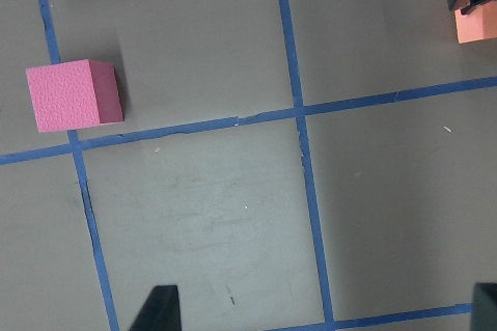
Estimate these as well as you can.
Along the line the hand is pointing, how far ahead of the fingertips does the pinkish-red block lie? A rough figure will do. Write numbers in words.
thirty centimetres
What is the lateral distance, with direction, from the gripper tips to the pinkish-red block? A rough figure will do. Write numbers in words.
left by twenty-two centimetres
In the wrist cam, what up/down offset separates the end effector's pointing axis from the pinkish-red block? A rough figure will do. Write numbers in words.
up by five centimetres
